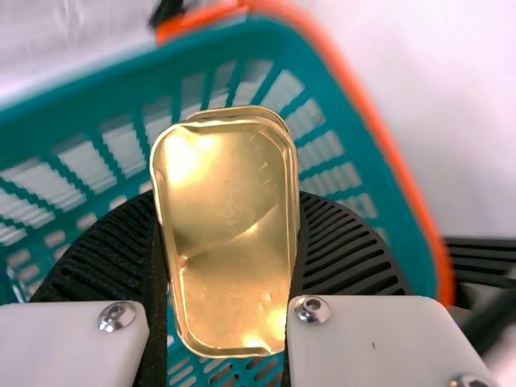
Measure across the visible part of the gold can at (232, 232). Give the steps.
True size ≈ 4.6 cm
Endpoints: (163, 238), (298, 228)
Size in the image = √((298 − 163)² + (238 − 228)²) = 135 px
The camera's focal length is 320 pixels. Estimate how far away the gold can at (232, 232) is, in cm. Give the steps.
Distance = focal length × true size ÷ size in the image = 320 × 4.6 ÷ 135 = 10.9 cm
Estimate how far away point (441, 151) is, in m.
0.39
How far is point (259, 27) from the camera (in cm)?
23.6
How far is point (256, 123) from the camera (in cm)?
9.9
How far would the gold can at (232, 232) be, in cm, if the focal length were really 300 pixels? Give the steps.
Distance = focal length × true size ÷ size in the image = 300 × 4.6 ÷ 135 = 10.2 cm
